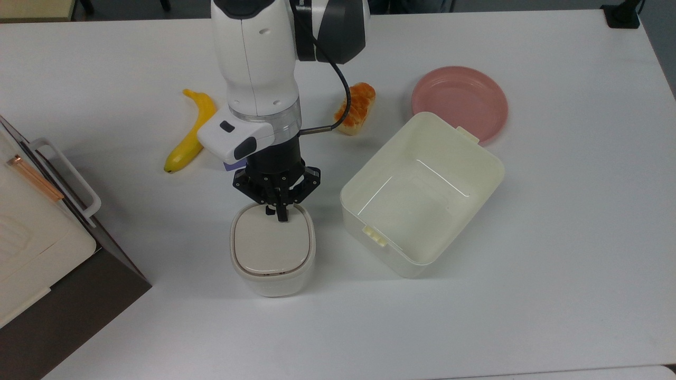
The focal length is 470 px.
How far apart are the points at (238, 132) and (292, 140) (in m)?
0.080
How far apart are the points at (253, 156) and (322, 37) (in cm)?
17.3
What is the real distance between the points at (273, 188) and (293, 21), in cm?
23.7
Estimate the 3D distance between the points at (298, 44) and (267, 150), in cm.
13.6
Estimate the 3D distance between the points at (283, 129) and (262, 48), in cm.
11.2
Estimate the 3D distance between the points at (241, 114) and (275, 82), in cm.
6.1
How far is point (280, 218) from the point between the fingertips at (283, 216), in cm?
1.3
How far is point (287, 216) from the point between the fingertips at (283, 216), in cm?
1.5
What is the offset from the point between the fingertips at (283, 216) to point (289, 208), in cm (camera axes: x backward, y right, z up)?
2.4, 1.2, 1.3
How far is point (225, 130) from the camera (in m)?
0.559
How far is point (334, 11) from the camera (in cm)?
54.8
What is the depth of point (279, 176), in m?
0.664
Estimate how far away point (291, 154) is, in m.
0.619
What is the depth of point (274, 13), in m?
0.479
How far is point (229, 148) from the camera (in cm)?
54.5
